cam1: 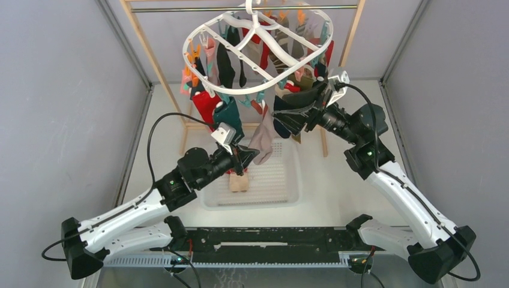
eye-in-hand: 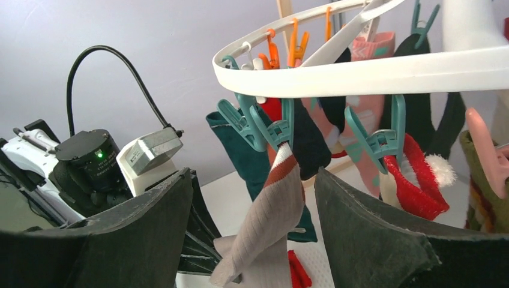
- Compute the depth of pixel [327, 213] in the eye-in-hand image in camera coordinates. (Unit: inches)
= 4.9
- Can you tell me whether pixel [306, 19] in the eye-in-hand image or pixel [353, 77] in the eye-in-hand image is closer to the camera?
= pixel [353, 77] in the eye-in-hand image
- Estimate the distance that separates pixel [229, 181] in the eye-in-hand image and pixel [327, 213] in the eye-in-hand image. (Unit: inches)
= 28.5
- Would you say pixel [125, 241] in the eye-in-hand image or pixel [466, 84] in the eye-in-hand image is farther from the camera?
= pixel [466, 84] in the eye-in-hand image
